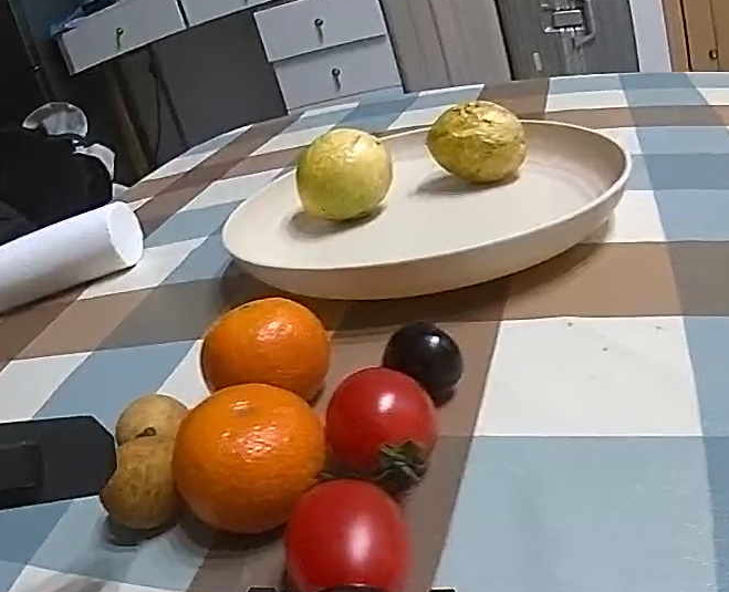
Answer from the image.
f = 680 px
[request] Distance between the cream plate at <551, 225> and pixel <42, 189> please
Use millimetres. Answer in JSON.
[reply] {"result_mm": 768}
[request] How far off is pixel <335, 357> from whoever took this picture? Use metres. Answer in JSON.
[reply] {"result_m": 0.251}
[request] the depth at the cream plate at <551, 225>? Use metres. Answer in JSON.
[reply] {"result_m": 0.241}
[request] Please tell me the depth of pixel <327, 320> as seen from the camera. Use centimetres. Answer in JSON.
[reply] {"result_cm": 27.9}
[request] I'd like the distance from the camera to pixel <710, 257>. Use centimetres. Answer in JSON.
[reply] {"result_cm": 25.4}
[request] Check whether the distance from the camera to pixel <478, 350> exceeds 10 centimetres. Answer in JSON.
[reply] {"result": true}
